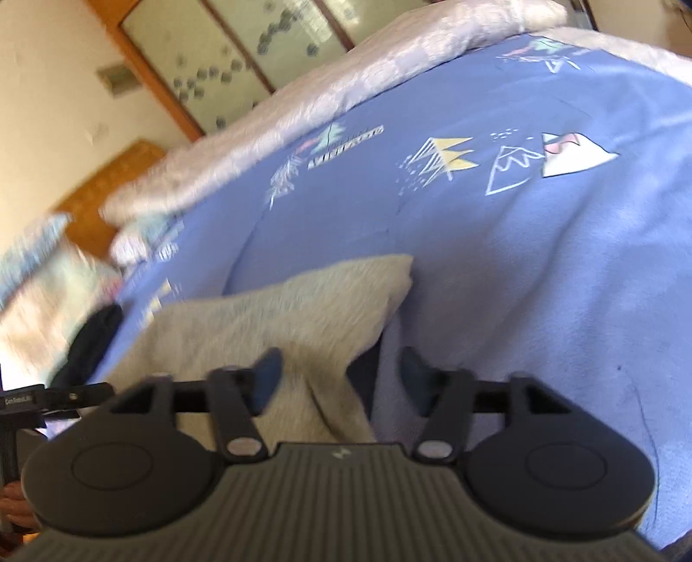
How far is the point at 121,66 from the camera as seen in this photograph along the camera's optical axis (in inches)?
59.02

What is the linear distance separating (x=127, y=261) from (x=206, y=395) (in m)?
1.204

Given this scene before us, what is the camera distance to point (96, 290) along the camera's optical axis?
83.1 cm

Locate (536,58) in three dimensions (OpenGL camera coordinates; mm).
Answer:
(368, 407, -408)

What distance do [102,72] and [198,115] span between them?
2.776 feet

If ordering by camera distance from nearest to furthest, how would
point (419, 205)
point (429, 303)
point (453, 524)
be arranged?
point (453, 524) → point (429, 303) → point (419, 205)

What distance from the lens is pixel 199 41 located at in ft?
5.185

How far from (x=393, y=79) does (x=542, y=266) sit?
2.373ft

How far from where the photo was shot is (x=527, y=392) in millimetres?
75

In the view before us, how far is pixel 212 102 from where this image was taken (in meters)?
1.929

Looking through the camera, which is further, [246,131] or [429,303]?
[246,131]

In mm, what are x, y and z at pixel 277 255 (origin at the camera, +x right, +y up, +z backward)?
(-75, 28, -392)

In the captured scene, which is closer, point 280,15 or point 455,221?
point 455,221

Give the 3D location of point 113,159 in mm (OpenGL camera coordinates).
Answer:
(-1278, 673, -1411)

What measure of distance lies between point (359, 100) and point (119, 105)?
1761mm

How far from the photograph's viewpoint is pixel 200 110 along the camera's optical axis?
6.460ft

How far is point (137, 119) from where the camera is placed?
1.610 m

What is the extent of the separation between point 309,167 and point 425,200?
343mm

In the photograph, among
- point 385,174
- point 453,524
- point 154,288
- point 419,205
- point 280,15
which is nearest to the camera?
point 453,524

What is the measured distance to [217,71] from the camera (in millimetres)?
1766

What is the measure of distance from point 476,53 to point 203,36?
189.2 centimetres

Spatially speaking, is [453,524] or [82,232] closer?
[453,524]

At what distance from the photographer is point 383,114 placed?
1.908ft
